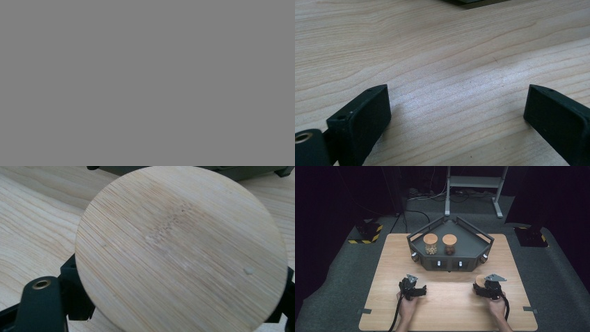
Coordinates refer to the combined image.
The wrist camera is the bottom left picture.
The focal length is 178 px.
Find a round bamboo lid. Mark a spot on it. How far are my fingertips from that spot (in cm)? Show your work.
Where the fingertips would meet: at (165, 244), depth ≈ 11.2 cm
Round bamboo lid: at (180, 246), depth ≈ 6.8 cm
Forward = object depth - fingertip depth = 6.8 - 11.2 = -4.4 cm
Right of the fingertips ≈ 0.2 cm
Down from the fingertips ≈ -0.2 cm
Total distance = √(forward² + right² + down²) = √((-4.4)² + 0.2² + (-0.2)²) = 4.4 cm
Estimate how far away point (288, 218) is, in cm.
17.5
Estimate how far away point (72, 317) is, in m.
0.081
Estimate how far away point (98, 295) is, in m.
0.061
